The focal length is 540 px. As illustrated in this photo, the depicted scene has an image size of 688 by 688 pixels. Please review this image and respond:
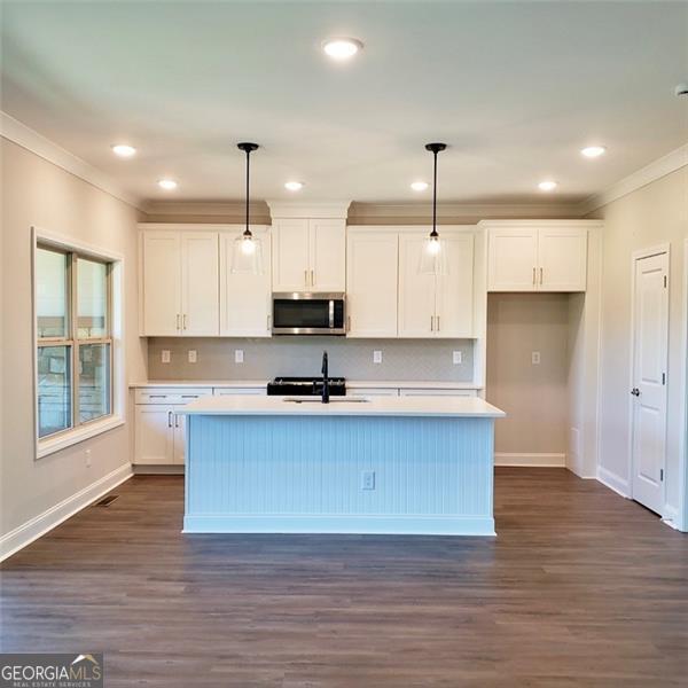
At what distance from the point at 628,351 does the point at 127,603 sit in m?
4.23

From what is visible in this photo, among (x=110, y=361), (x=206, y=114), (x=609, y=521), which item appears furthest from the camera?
(x=110, y=361)

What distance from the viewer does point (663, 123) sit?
3.37 m

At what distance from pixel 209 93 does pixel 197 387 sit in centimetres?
311

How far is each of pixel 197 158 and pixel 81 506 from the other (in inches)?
114

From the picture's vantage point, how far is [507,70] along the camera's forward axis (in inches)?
105

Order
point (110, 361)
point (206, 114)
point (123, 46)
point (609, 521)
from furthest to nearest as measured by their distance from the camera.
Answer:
point (110, 361) → point (609, 521) → point (206, 114) → point (123, 46)

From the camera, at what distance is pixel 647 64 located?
260 centimetres

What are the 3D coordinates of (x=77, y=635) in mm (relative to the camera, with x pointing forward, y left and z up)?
(2547, 1253, -1371)

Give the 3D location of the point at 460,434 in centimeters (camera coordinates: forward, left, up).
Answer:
(382, -82, -64)

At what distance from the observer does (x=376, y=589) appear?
302 cm

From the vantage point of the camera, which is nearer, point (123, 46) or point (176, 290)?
point (123, 46)

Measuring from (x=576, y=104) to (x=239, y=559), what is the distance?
3388 millimetres

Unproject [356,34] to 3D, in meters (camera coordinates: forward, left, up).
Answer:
(2.35, -0.05, 1.34)

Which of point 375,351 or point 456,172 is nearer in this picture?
point 456,172

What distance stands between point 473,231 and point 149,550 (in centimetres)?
411

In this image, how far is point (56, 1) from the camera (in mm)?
2133

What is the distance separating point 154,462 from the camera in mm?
5391

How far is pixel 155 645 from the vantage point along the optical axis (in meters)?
2.48

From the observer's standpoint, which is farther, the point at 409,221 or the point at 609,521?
the point at 409,221

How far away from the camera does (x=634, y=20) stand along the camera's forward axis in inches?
87.3

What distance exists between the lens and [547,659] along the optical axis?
2.39 meters

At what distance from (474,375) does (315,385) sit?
1.85 metres
